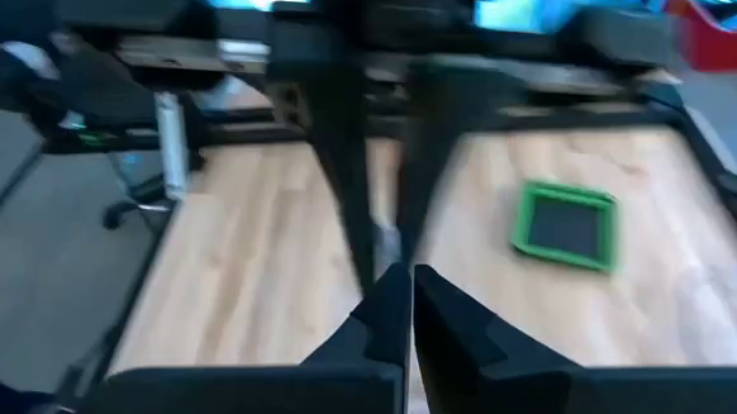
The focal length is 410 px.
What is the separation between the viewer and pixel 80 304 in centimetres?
138.1

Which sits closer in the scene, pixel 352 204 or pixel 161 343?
pixel 352 204

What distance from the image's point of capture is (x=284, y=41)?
0.393 feet

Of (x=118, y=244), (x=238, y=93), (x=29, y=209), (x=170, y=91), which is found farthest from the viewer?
(x=29, y=209)

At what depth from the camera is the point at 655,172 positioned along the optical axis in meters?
0.539

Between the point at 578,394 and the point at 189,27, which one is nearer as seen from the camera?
the point at 578,394

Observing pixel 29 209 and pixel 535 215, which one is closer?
pixel 535 215

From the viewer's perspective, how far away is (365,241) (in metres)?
0.129

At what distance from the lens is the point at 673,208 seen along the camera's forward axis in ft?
1.645

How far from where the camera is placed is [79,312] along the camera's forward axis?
1.364 metres

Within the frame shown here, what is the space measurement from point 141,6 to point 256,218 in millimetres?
472

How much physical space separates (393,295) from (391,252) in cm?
4.8

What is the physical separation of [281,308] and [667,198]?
50.1 centimetres

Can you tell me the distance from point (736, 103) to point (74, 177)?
9.293 feet

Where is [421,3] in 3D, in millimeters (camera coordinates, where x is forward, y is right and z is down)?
(123, 16, -62)

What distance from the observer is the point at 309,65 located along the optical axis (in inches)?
4.61

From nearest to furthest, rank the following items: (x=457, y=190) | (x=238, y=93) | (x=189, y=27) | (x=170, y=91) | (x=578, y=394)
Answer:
(x=578, y=394), (x=189, y=27), (x=170, y=91), (x=457, y=190), (x=238, y=93)

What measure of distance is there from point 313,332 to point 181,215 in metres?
0.274

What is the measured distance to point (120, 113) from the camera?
0.700 m

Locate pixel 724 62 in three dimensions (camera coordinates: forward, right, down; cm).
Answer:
(176.5, 156.7, -63.4)

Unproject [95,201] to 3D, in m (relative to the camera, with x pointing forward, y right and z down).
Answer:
(1.684, -1.123, -0.020)

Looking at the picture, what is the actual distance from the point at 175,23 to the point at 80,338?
1.546 meters

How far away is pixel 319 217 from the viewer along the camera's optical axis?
0.557 meters
